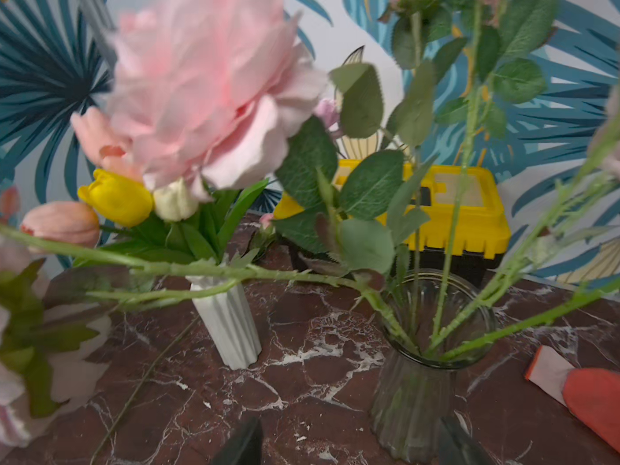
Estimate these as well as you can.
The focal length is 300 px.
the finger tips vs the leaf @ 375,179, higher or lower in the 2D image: lower
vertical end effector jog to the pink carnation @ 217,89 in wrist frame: 9.1 centimetres up
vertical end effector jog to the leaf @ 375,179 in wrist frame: 5.4 centimetres up
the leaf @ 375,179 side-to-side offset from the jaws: 1.4 centimetres to the right
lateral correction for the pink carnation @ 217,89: 3.8 centimetres to the left
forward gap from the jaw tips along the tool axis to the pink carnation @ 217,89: 3.3 centimetres
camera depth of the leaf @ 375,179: 15.4 centimetres
